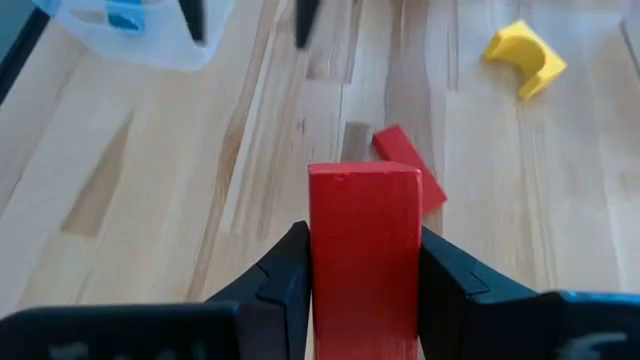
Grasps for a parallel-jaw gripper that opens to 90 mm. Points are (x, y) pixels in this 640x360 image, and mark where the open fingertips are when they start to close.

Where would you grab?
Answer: [[475, 53], [560, 79]]

